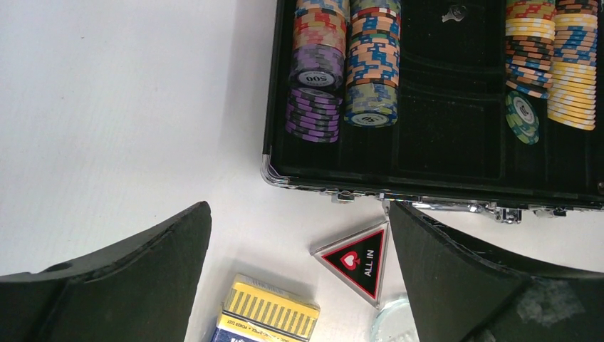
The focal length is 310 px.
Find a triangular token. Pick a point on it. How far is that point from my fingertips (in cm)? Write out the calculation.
Where the fingertips would meet: at (300, 208), depth ≈ 14.9 cm
Triangular token: at (353, 256), depth ≈ 24.3 cm
Forward = object depth - fingertip depth = 24.3 - 14.9 = 9.4 cm
Right of the fingertips ≈ 4.1 cm
Down from the fingertips ≈ 4.9 cm
Total distance = √(forward² + right² + down²) = √(9.4² + 4.1² + 4.9²) = 11.4 cm
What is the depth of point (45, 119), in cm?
21.4
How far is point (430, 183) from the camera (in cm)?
22.8
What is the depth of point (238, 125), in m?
0.240
